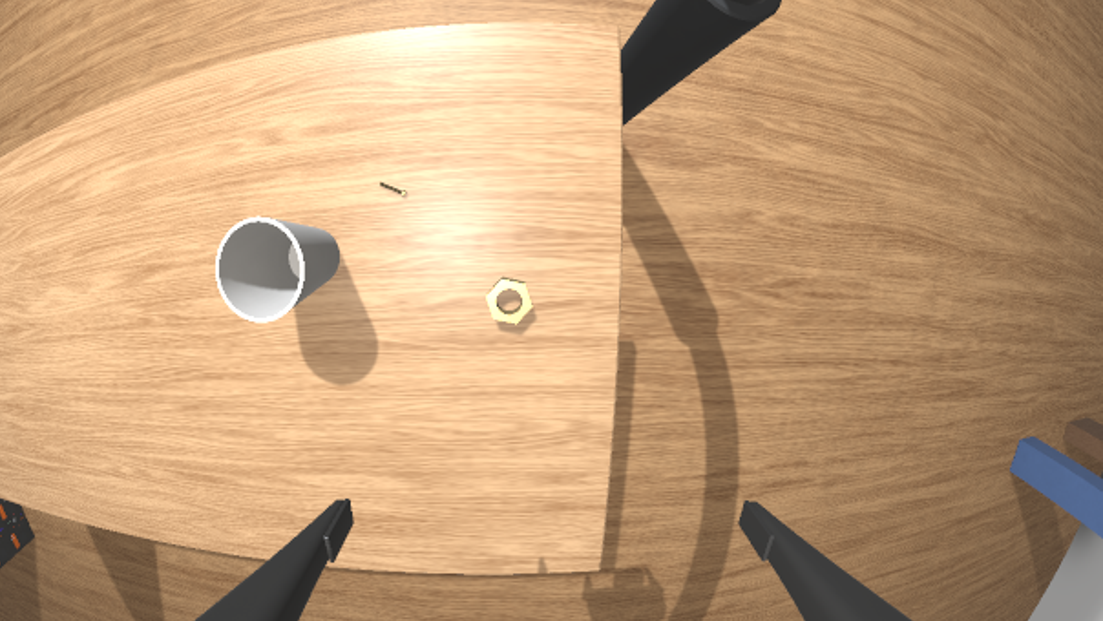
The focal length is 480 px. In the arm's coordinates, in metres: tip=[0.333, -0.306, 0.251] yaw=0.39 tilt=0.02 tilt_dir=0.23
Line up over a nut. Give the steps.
Nut: at (519, 309)
Where the gripper would land: (523, 313)
Gap right in the image: about -0.004 m
Gap up in the image: about 0.006 m
Image right, in the arm's axes = (cos(yaw), sin(yaw)) = (cos(0.39), sin(0.39)) = (0.925, 0.380)
Image up, in the arm's axes = (-sin(yaw), cos(yaw)) = (-0.380, 0.925)
Move = gap right * image right + gap up * image up = -0.004 * (0.925, 0.380) + 0.006 * (-0.380, 0.925) = (-0.006, 0.004) m
Goal = tip + move = (0.333, -0.306) + (-0.006, 0.004) = (0.327, -0.302) m
Length of the move = sqrt((-0.006)^2 + 0.004^2) = 0.007 m
Lined up to begin with (within 0.02 m)? 0.007 < 0.02, so yes
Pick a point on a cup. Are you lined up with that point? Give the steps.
Cup: at (273, 265)
Where the gripper would land: (523, 313)
Gap right in the image: about -0.202 m
Gap up in the image: about 0.045 m
Image right, in the arm's axes = (cos(yaw), sin(yaw)) = (cos(0.39), sin(0.39)) = (0.925, 0.380)
Image up, in the arm's axes = (-sin(yaw), cos(yaw)) = (-0.380, 0.925)
Move = gap right * image right + gap up * image up = -0.202 * (0.925, 0.380) + 0.045 * (-0.380, 0.925) = (-0.204, -0.035) m
Goal = tip + move = (0.333, -0.306) + (-0.204, -0.035) = (0.129, -0.341) m
Length of the move = sqrt((-0.204)^2 + (-0.035)^2) = 0.207 m
Lined up (within 0.02 m)? 0.207 >= 0.02, so no
